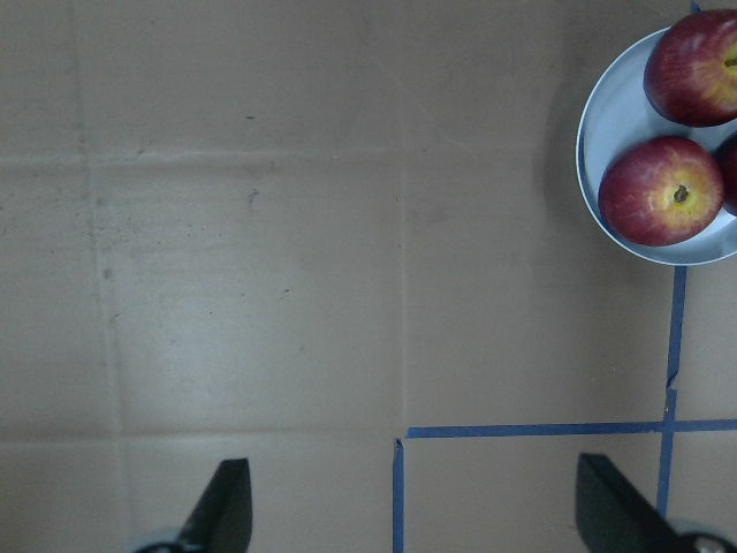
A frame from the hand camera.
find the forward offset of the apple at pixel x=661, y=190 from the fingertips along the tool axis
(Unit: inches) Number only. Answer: 9
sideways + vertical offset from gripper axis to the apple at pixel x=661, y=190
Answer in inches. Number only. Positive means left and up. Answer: -7, 4
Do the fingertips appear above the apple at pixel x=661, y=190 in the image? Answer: no
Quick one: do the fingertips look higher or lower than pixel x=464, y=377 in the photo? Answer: lower
